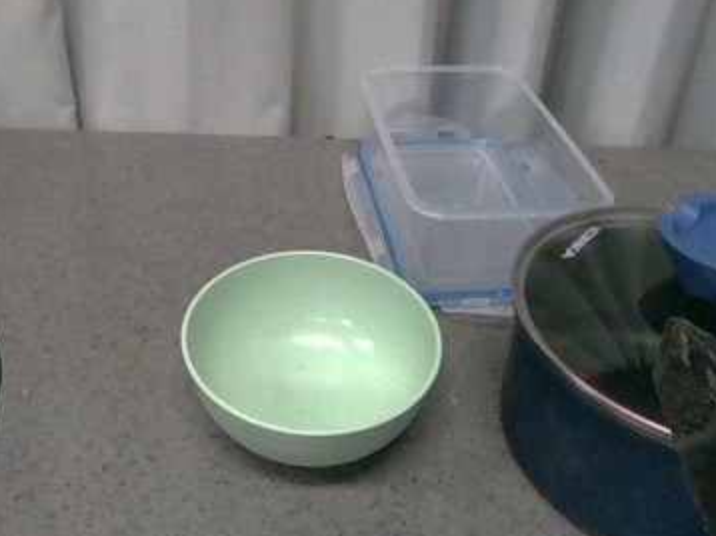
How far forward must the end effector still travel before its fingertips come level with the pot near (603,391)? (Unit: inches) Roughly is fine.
The along-axis distance from the fingertips to the pot near (603,391) works out to 6 inches.
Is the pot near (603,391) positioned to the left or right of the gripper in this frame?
In the photo, the pot near (603,391) is found to the right of the gripper.
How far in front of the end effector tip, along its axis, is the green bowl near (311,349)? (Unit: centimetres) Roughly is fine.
Ignoring sideways offset, the green bowl near (311,349) is ahead of the fingertips along the gripper's axis by 27 centimetres.
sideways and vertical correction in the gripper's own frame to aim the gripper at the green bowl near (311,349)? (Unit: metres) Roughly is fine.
In gripper coordinates, pointing the fingers straight at the green bowl near (311,349) calls for a shift of 0.03 metres to the right and 0.26 metres down.
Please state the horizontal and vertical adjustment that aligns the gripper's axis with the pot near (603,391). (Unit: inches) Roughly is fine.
The alignment correction needed for the pot near (603,391) in the end effector's frame is 5 inches to the right and 7 inches down.
